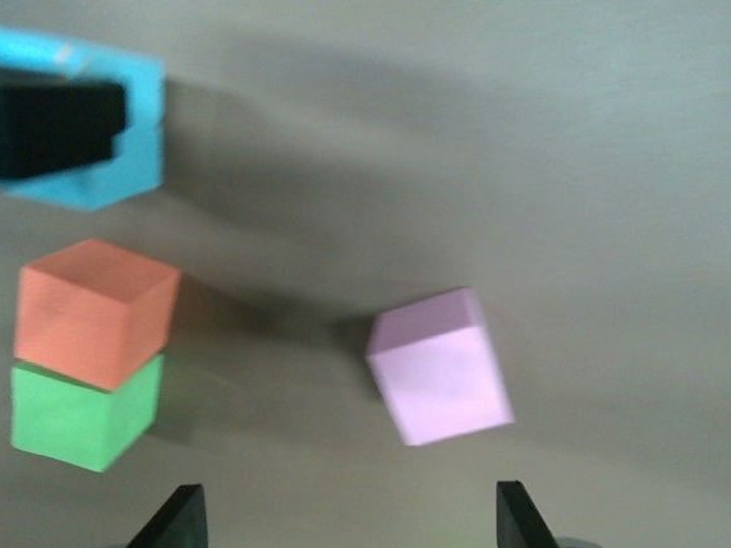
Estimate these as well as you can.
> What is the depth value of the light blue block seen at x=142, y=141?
Approx. 0.265m
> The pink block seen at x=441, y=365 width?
Approx. 0.064m
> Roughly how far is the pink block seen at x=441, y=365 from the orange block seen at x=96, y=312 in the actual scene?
Approx. 0.184m
